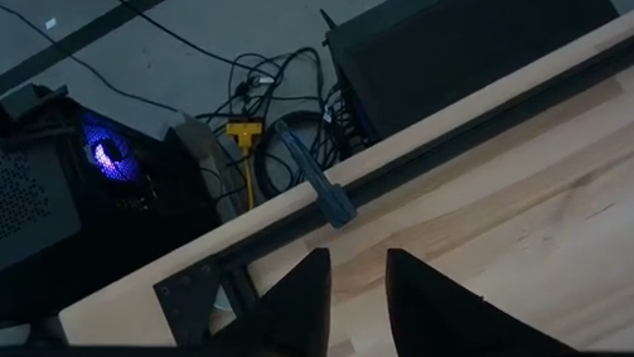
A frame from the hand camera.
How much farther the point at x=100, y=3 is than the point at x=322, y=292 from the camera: 141.7 centimeters.
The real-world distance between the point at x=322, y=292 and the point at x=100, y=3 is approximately 173.8 centimeters.
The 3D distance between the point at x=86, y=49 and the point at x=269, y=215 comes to 144.3 centimeters.
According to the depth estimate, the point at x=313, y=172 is 32.5 centimeters from the camera.
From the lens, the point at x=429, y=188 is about 34.7 centimeters away.
